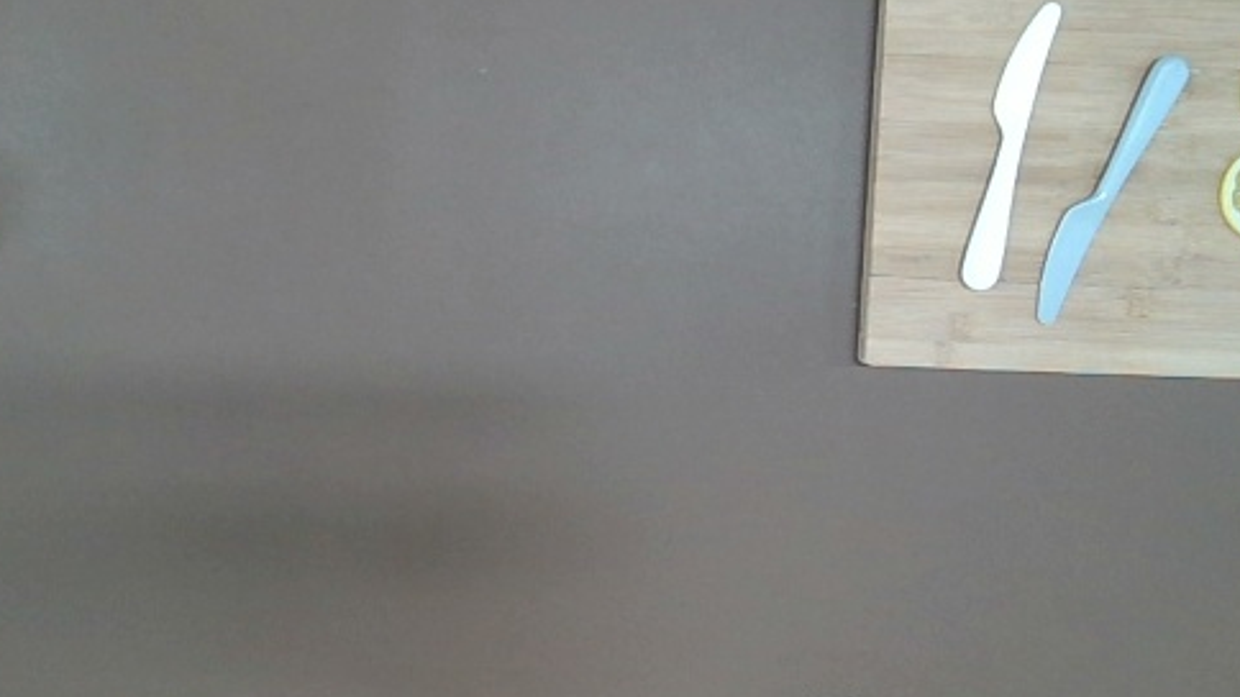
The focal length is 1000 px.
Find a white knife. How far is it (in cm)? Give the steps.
Pixel: (1018, 90)
Edge pixels: (973, 289), (1037, 12)
Size in pixels = sqrt((1037 - 973)^2 + (289 - 12)^2) = 284 px
Real size ≈ 16.8 cm
Depth = focal length * real size / size in pixels = 1000 * 16.8 / 284 = 59.2 cm
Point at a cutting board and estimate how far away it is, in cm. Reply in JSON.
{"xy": [1177, 295], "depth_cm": 60.5}
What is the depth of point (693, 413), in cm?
62.7
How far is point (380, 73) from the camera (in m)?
0.604
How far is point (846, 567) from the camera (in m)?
0.637
